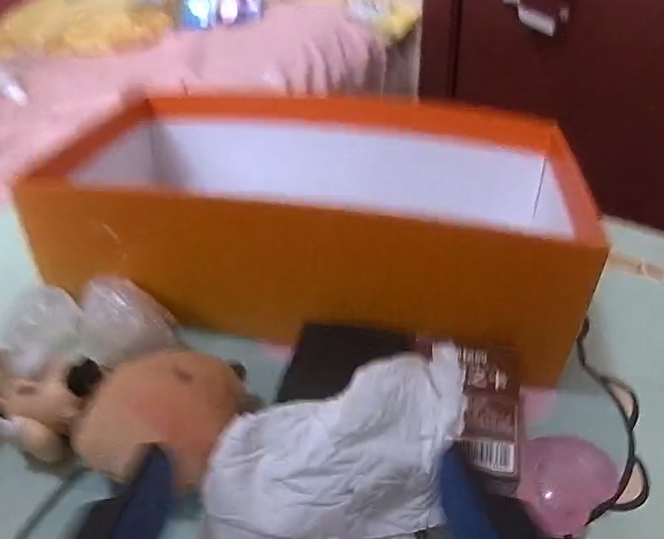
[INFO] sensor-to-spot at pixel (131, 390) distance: 15 centimeters
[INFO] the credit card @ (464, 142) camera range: can't see any credit card
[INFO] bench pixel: not in this picture
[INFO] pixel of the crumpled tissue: (339, 461)
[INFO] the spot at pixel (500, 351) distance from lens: 18 centimeters
